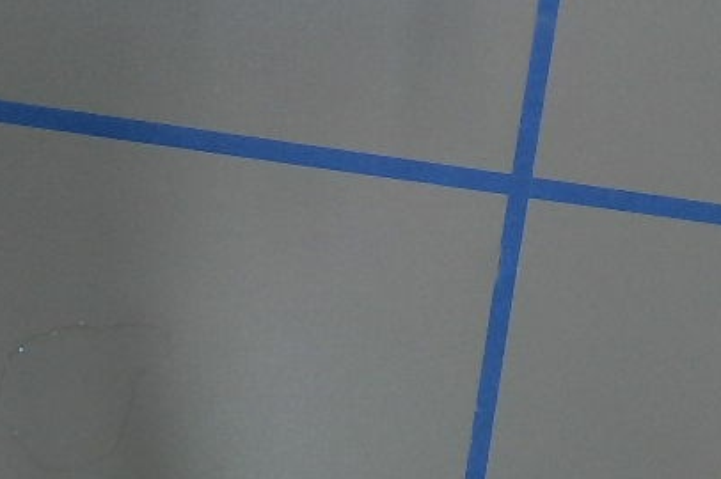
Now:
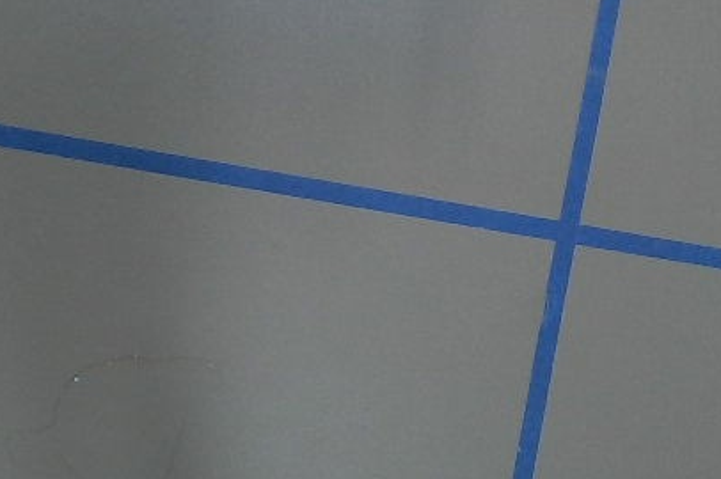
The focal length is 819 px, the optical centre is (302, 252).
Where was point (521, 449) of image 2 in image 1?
[478, 408]
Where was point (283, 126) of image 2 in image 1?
[225, 85]
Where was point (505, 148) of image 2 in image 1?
[454, 101]
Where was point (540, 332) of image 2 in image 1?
[495, 289]
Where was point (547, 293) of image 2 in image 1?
[501, 249]
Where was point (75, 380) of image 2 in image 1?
[21, 351]
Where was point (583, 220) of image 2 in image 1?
[536, 173]
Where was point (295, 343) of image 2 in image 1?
[245, 306]
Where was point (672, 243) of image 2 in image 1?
[627, 195]
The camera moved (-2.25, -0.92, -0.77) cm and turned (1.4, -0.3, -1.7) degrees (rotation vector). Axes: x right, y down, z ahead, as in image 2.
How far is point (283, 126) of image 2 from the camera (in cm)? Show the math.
Match in image 1: (225, 85)
Lens distortion: small
Corrected for the turn = (225, 85) rotated by (-1.4, 0.3, 1.7) degrees = (234, 104)
Disparity in x = 234 - 283 = -49 px
Pixels from centre = 234 - 302 = -68 px
Depth = (focal length * move right - pixels from centre * move ahead) / disparity = (819 * (-2.25) - (-68) * (-0.77)) / (-49) = (-1842.75 - 52.36) / (-49) = -1895.11 / (-49) = 38.7 cm
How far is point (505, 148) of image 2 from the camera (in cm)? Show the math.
Match in image 1: (454, 101)
Lens distortion: small
Corrected for the turn = (454, 101) rotated by (-1.4, 0.3, 1.7) degrees = (462, 126)
Disparity in x = 462 - 505 = -43 px
Pixels from centre = 462 - 302 = 160 px
Depth = (focal length * move right - pixels from centre * move ahead) / disparity = (819 * (-2.25) - 160 * (-0.77)) / (-43) = (-1842.75 - (-123.2)) / (-43) = -1719.55 / (-43) = 40.0 cm
